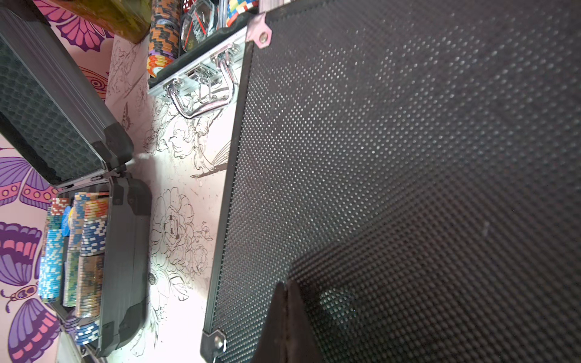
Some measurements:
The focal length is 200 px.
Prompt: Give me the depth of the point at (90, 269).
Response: 10.2 inches

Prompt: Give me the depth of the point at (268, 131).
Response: 4.5 inches

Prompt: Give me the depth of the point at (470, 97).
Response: 2.7 inches

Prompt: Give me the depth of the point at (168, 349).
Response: 10.0 inches

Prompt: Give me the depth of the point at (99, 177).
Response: 11.7 inches

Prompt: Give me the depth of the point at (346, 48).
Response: 3.7 inches

